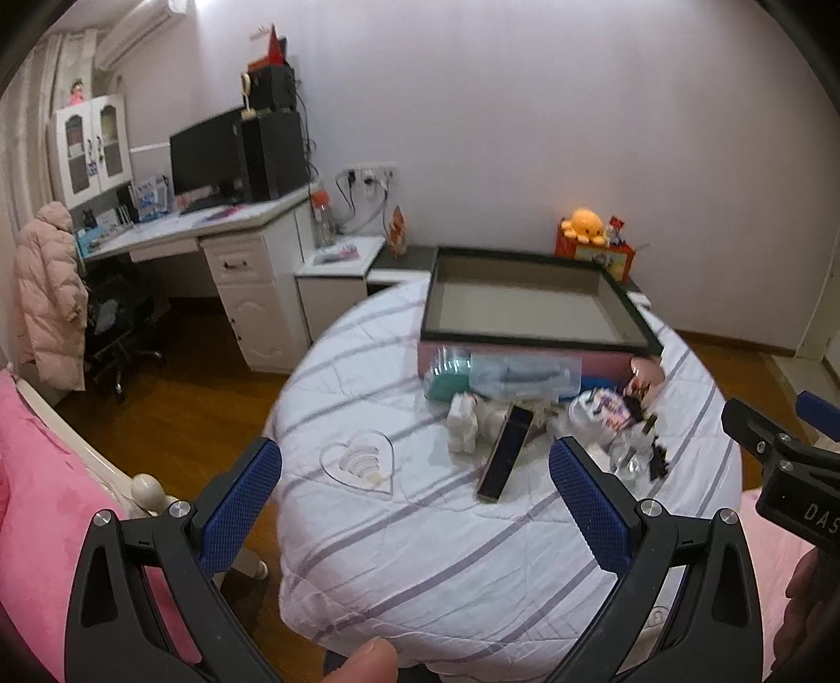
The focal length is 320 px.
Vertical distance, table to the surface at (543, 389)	5.3 cm
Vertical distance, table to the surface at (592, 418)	4.4 cm
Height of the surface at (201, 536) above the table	17.2 cm
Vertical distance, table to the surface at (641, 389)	3.3 cm
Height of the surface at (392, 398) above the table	0.0 cm
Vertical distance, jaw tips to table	13.3 cm
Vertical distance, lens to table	24.2 cm
